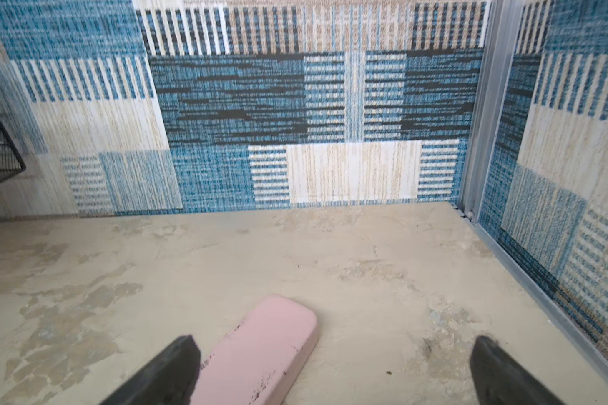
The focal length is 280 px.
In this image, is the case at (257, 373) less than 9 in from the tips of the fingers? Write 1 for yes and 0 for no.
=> 1
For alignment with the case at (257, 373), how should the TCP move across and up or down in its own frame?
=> 2.4 in to the left / 5.3 in down
